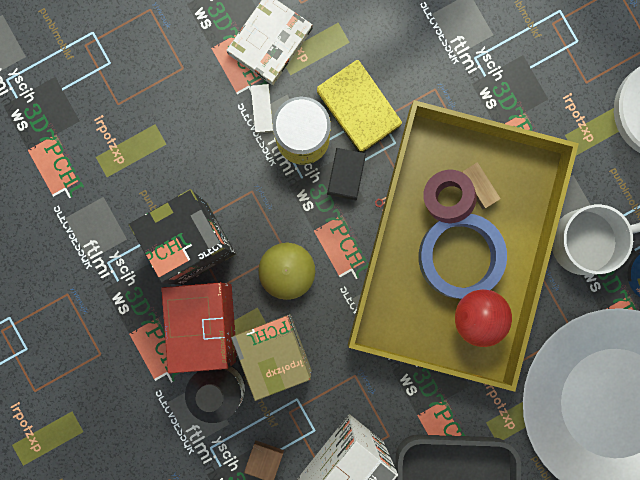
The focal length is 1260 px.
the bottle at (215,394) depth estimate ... 1.40 meters
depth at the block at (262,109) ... 1.54 meters
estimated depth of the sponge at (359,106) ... 1.53 meters
